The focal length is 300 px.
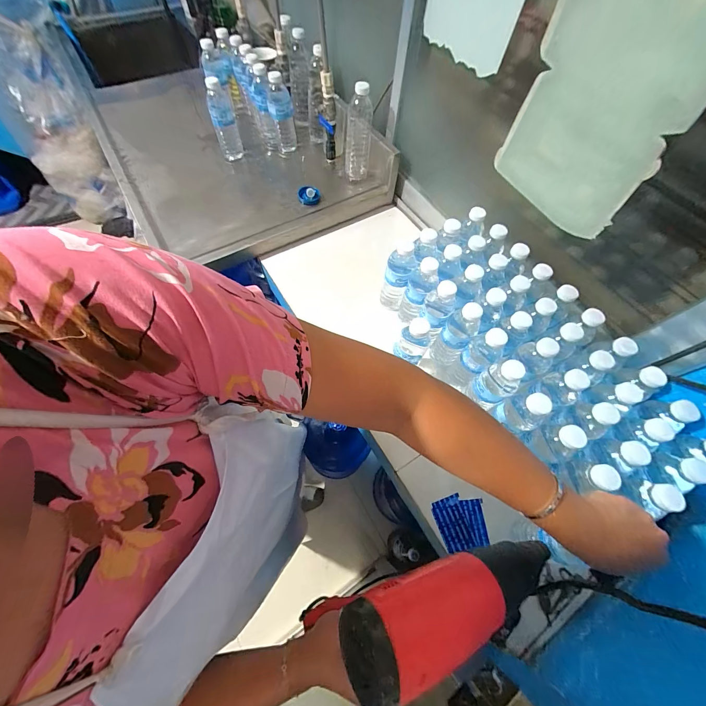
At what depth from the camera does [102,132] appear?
0.881m

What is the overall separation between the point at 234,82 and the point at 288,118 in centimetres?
30.0

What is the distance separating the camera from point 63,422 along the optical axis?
0.490 feet

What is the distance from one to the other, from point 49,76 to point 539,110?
2.162m

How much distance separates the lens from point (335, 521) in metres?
1.213

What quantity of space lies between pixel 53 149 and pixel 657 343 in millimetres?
2538

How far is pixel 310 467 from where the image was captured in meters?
1.274

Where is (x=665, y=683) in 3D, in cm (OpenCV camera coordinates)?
(32.6, 34.6, 31.2)

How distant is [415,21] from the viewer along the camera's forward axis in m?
0.587

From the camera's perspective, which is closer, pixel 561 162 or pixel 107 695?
pixel 107 695

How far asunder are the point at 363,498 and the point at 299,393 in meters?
1.149

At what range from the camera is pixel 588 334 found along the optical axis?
1.732 ft

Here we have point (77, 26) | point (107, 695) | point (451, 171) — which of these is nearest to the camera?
point (107, 695)

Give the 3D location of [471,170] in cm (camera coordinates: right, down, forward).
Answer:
(37.4, -57.4, 93.9)

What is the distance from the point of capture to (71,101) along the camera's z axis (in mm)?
1454

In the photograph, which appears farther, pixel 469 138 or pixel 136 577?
pixel 469 138

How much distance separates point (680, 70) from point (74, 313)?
2.087ft

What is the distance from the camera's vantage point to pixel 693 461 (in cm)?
40.3

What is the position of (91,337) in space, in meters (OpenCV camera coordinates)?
(-0.129, -0.008, 0.147)

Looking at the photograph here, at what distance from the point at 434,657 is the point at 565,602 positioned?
1.149 ft

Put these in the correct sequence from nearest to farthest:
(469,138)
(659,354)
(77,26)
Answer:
(659,354) → (469,138) → (77,26)

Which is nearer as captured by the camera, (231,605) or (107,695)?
(107,695)

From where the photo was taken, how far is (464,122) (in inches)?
32.27
